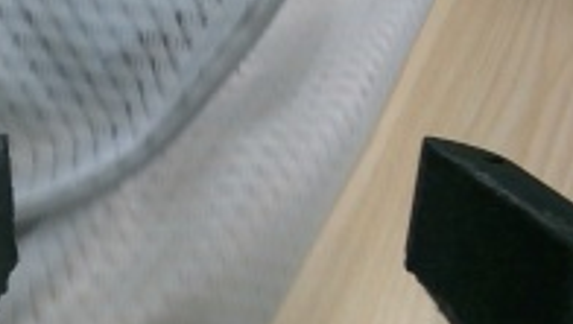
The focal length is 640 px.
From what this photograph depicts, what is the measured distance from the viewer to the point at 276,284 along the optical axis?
17.0 cm

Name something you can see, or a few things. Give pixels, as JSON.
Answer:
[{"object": "grey zipper", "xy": [241, 36]}]

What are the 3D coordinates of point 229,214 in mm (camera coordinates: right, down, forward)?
(-16, 14, 175)

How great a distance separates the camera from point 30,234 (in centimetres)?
15.6

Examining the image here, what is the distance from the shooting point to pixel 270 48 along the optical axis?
20.8 centimetres

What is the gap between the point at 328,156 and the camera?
7.66 inches

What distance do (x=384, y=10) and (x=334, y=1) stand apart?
0.02 metres

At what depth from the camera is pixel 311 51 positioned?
0.698 ft

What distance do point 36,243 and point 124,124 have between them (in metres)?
0.04

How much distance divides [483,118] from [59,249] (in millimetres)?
139

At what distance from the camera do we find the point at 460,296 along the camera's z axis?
9.9cm

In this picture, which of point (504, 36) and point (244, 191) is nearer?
point (244, 191)

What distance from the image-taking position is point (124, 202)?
168 mm

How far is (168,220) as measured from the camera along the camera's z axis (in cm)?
16.9

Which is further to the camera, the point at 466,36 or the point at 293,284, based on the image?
the point at 466,36

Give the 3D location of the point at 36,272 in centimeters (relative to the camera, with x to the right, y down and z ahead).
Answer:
(-6.3, 2.8, 15.2)

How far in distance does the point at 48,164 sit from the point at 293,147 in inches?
2.82

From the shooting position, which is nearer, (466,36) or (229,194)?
(229,194)
